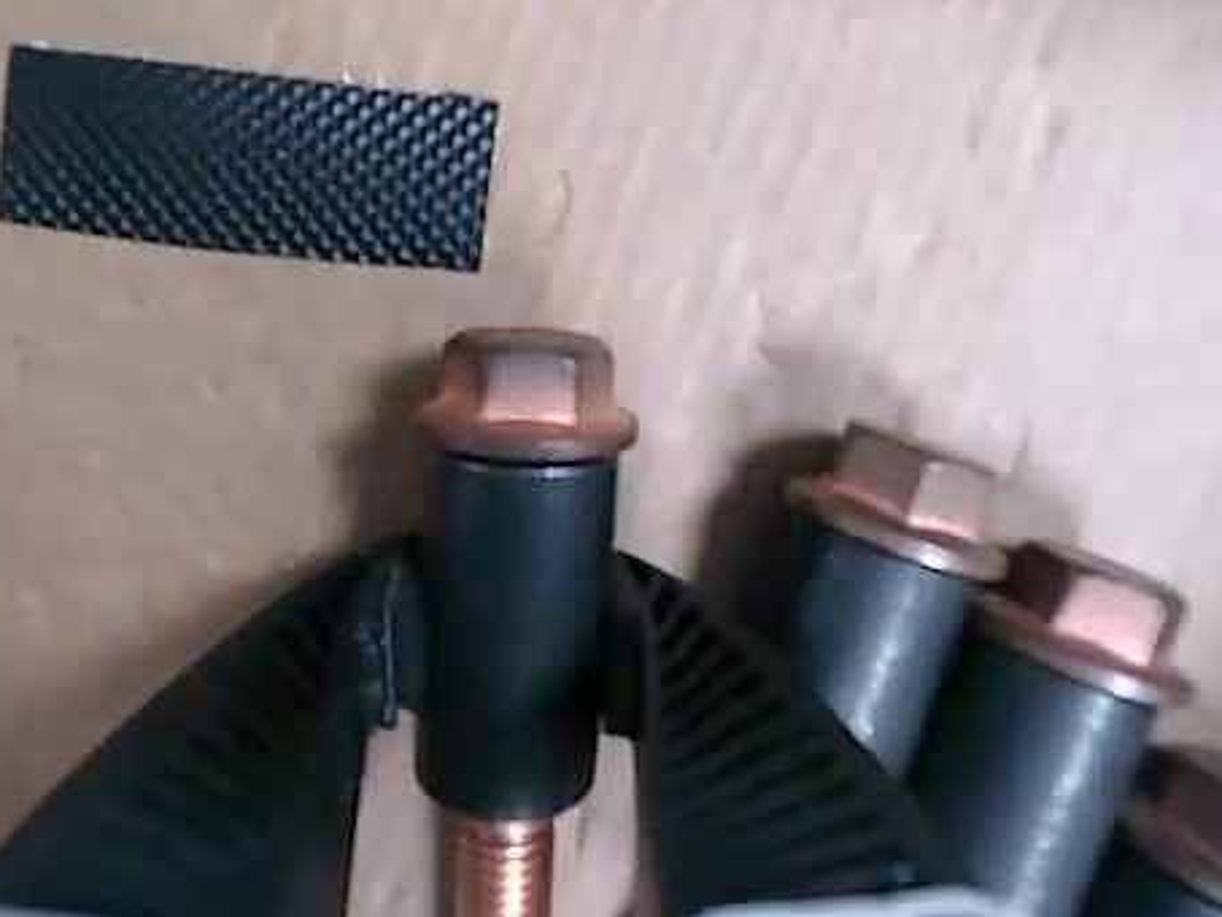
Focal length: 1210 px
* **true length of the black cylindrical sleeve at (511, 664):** 1.4 in.
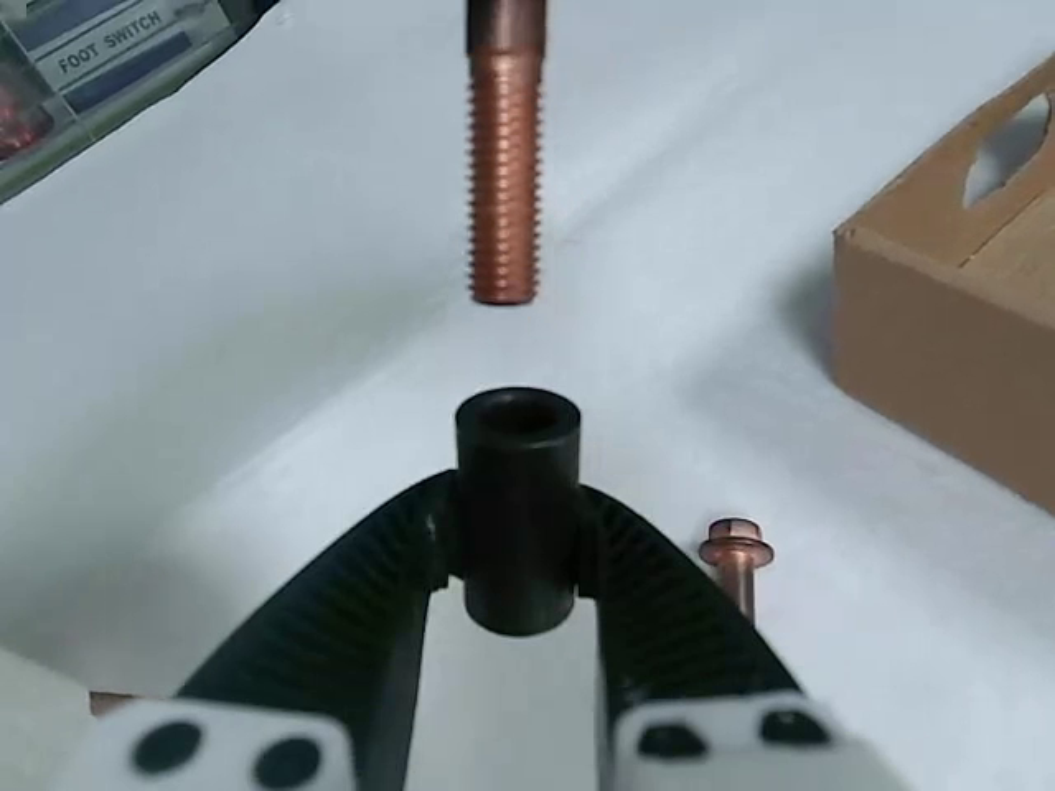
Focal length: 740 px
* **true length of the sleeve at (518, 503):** 1.7 in.
